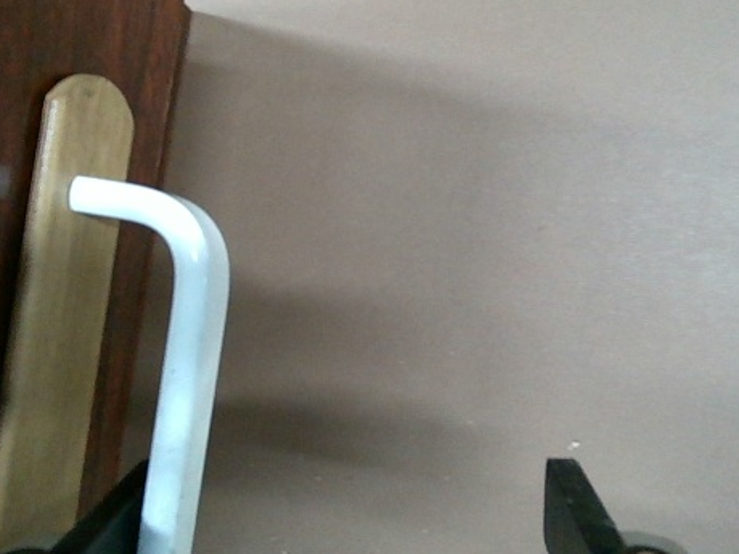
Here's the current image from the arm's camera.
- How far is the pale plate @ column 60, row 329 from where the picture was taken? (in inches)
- Looking through the camera, the pale plate @ column 60, row 329 is about 5.5 inches away.
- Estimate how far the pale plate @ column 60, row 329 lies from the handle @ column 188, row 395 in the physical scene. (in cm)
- The handle @ column 188, row 395 and the pale plate @ column 60, row 329 sit about 3.8 centimeters from each other.
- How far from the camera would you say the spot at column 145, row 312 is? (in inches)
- The spot at column 145, row 312 is at a depth of 11.4 inches.
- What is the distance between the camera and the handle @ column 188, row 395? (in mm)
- The range from the camera to the handle @ column 188, row 395 is 124 millimeters.
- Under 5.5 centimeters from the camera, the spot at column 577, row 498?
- No.
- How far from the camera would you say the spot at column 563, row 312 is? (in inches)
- The range from the camera to the spot at column 563, row 312 is 10.1 inches.
